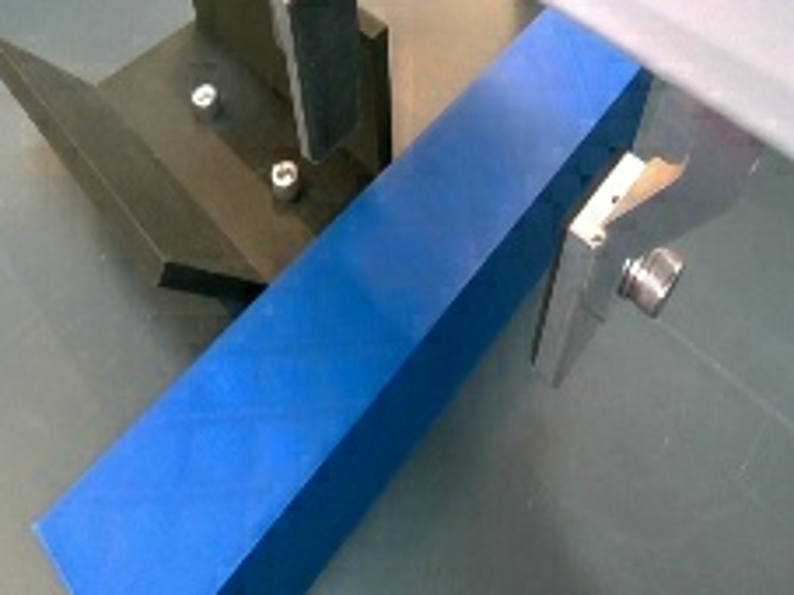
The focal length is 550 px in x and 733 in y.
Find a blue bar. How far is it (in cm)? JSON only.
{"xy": [204, 526], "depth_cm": 11.0}
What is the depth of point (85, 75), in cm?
24.0
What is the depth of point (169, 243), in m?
0.15
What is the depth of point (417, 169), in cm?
15.2
